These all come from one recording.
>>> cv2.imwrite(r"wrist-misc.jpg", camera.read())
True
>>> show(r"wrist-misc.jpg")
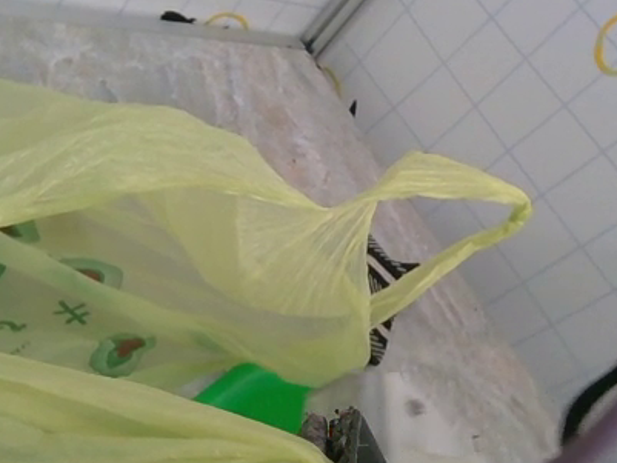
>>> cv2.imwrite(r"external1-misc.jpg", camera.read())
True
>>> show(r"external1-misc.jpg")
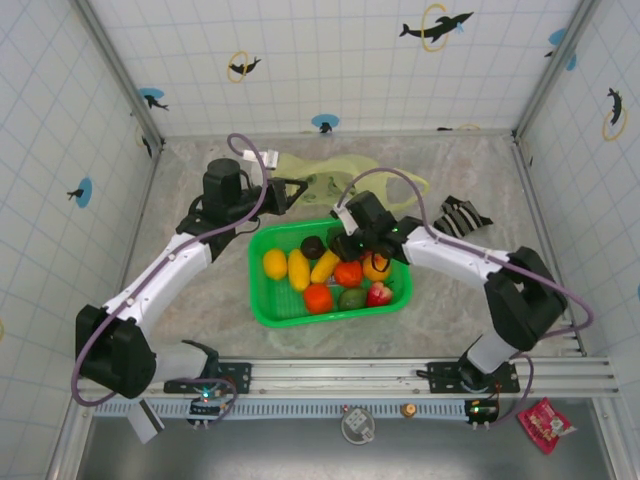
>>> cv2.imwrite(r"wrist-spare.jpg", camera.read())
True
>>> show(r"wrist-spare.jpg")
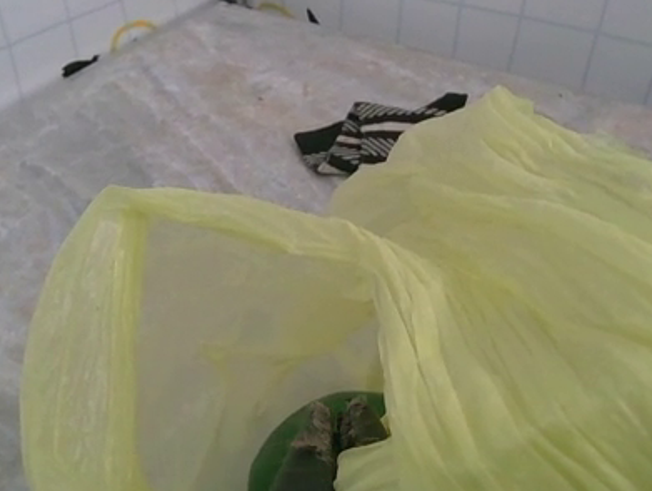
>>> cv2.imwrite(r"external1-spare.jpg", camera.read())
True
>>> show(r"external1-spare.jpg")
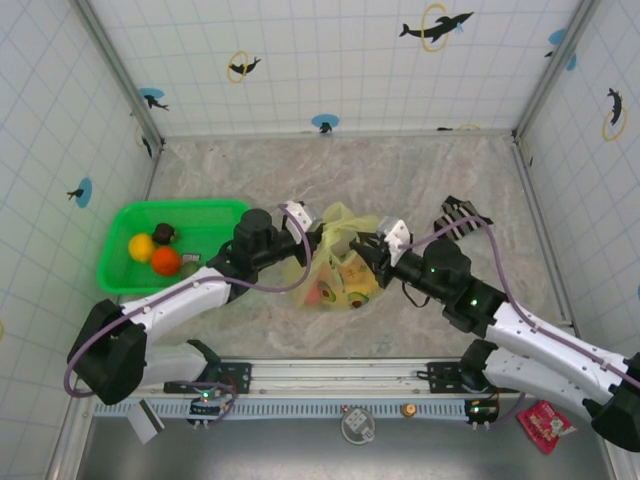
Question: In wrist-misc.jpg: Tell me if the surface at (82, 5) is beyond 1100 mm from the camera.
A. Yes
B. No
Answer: B

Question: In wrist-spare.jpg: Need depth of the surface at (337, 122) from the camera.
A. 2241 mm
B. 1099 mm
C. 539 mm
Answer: C

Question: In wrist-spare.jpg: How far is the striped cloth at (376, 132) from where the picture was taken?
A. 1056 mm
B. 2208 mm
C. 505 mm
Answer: C

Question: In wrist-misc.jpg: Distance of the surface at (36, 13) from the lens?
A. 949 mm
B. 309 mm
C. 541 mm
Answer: C

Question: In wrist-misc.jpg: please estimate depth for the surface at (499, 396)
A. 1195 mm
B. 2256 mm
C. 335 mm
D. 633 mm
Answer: D

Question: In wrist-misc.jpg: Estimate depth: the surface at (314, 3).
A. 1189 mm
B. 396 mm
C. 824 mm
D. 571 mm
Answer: C

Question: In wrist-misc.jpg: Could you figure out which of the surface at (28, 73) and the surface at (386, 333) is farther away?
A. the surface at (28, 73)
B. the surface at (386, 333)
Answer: B

